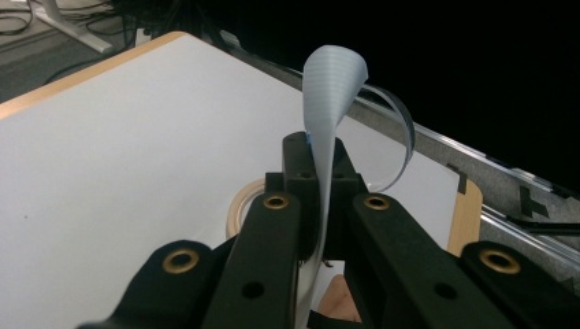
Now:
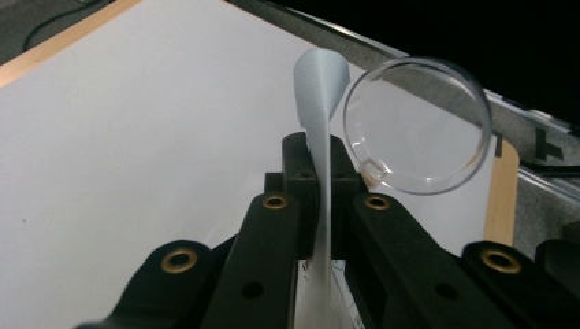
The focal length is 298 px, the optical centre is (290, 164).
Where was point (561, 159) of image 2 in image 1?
[547, 217]
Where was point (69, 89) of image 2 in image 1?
[83, 113]
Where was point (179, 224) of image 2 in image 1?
[165, 231]
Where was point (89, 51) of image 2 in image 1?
[106, 84]
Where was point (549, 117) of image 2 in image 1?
[531, 176]
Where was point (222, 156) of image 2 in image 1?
[210, 176]
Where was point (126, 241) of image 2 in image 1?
[115, 243]
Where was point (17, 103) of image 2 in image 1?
[37, 121]
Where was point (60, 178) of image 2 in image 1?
[64, 185]
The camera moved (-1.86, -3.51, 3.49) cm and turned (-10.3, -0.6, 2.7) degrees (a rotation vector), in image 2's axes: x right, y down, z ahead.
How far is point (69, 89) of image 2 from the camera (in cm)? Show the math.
Match in image 1: (83, 113)
Lens distortion: small
Without the rotation = (83, 113) rotated by (10.3, 0.6, -2.7) degrees = (75, 66)
Shift in y = 66 − 89 = -23 px
Pixels from centre = 66 − 164 = -98 px
Depth = (focal length × move down − pixels from centre × move ahead) ÷ shift = (298 × (-3.51) − (-98) × 3.49) ÷ (-23) = (-1045.98 − (-342.02)) ÷ (-23) = -703.96 ÷ (-23) = 30.6 cm
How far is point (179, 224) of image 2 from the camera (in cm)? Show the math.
Match in image 1: (165, 231)
Lens distortion: small
Without the rotation = (165, 231) rotated by (10.3, 0.6, -2.7) degrees = (174, 182)
Shift in y = 182 − 224 = -42 px
Pixels from centre = 182 − 164 = 18 px
Depth = (focal length × move down − pixels from centre × move ahead) ÷ shift = (298 × (-3.51) − 18 × 3.49) ÷ (-42) = (-1045.98 − 62.82) ÷ (-42) = -1108.8 ÷ (-42) = 26.4 cm
